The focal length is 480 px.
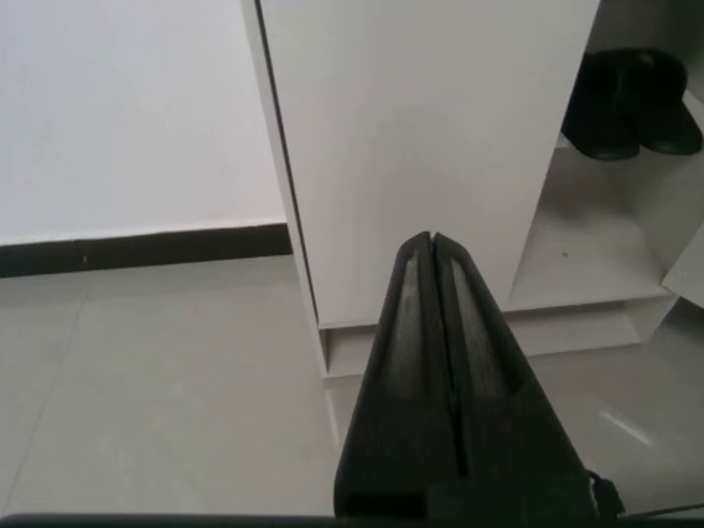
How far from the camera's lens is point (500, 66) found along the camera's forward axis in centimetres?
33.3

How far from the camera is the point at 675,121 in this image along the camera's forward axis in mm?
442

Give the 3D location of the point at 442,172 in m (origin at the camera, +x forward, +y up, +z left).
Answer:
(0.399, 0.077, -0.077)

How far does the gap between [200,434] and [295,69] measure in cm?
48.2

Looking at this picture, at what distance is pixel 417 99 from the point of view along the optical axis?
34.7cm

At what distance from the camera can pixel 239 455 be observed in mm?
601

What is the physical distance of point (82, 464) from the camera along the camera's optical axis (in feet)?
1.986

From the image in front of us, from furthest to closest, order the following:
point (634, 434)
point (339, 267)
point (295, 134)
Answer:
point (634, 434), point (339, 267), point (295, 134)

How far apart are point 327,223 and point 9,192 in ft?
1.638

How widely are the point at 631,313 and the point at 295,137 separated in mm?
579

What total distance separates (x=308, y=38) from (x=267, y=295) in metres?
0.469

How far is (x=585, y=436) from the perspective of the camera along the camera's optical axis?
0.588 m

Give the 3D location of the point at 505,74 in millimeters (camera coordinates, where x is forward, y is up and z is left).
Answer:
(337, 138, -111)

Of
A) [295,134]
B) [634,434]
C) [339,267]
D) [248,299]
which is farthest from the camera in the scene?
[248,299]

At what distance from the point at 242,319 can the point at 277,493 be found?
24.8cm

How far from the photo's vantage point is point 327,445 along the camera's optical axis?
1.973 ft

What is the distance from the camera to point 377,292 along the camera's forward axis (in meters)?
0.508

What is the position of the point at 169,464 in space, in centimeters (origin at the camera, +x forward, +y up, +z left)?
(59.7, -24.5, 22.2)

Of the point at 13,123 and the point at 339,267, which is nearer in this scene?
the point at 339,267

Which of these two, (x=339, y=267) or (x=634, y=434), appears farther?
(x=634, y=434)

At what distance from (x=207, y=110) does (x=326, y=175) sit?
0.950 ft

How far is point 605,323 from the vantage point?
0.678m
